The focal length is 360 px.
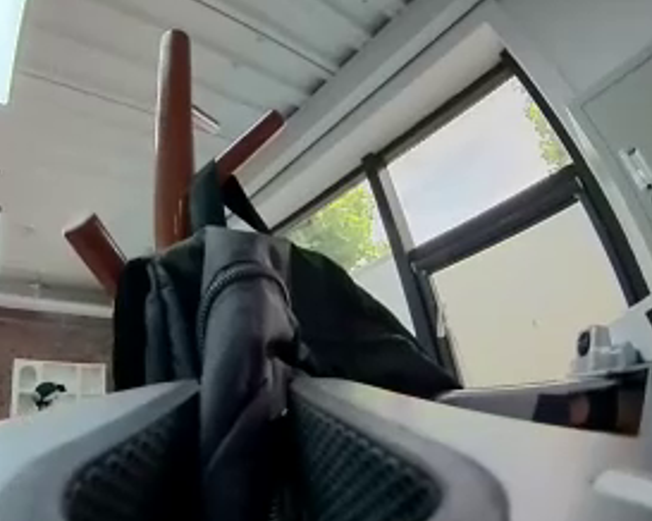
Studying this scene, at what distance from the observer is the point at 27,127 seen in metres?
1.564

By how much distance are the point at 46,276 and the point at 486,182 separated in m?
4.252

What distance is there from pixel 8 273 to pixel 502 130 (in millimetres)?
4682

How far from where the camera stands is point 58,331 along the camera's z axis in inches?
139.79

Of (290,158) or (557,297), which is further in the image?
(290,158)

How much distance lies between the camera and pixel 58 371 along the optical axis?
333.2 cm

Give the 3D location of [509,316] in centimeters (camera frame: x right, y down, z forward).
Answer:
(82.5, 26.2, 159.6)

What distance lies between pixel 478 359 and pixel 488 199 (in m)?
0.762

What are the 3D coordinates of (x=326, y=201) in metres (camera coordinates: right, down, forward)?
(0.006, -0.404, 2.491)

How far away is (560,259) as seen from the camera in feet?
4.788

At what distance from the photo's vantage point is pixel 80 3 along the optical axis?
1.060m

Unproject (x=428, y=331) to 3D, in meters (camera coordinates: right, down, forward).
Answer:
(0.499, 0.344, 1.772)

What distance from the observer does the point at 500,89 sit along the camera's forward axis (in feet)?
5.594

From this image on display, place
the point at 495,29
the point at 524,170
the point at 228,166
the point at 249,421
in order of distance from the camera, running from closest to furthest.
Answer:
the point at 249,421 < the point at 228,166 < the point at 495,29 < the point at 524,170

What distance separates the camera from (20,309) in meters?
3.287

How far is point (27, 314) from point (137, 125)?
314.6cm

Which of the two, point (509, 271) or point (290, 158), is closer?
point (509, 271)

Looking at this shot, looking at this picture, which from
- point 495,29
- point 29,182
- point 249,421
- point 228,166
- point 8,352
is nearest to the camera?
point 249,421

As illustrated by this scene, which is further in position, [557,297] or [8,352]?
[8,352]

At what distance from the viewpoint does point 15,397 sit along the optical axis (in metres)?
2.895

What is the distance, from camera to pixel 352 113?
1930 millimetres

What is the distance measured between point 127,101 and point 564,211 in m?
2.205

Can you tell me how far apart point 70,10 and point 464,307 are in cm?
227.1
